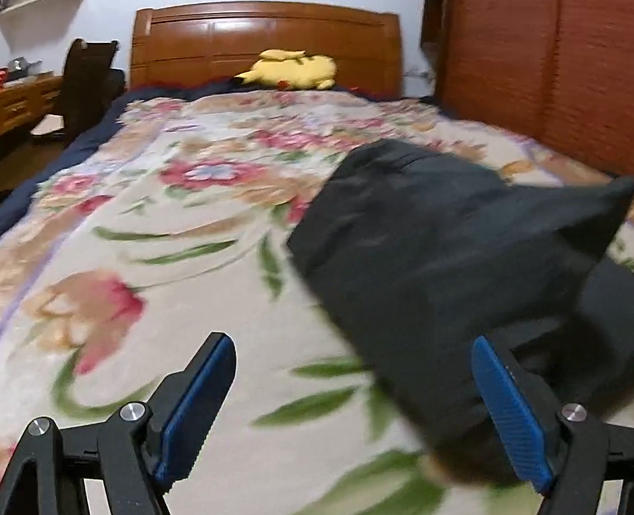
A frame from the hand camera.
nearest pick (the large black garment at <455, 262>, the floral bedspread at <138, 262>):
The large black garment
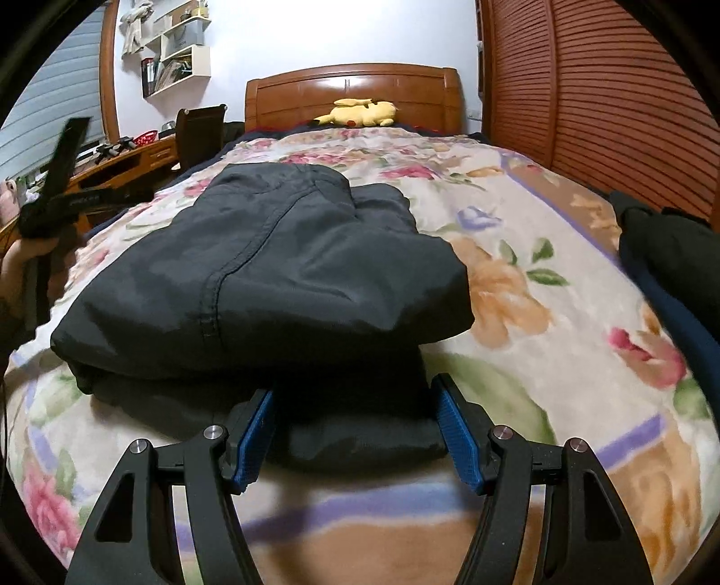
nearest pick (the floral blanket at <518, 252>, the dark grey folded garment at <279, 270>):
The dark grey folded garment
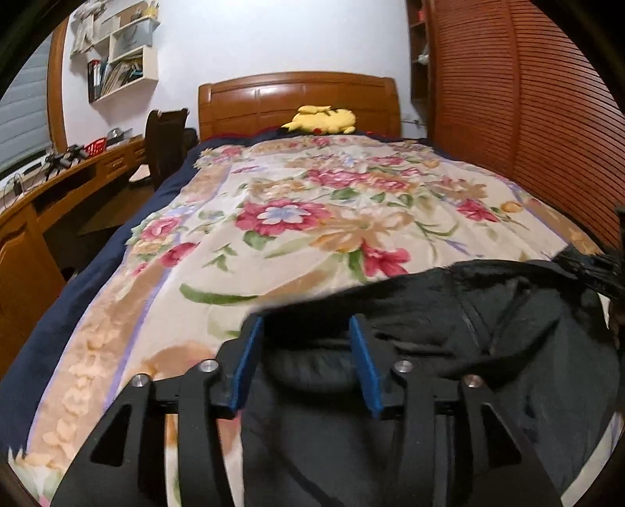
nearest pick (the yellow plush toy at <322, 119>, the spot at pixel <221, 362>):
The spot at pixel <221, 362>
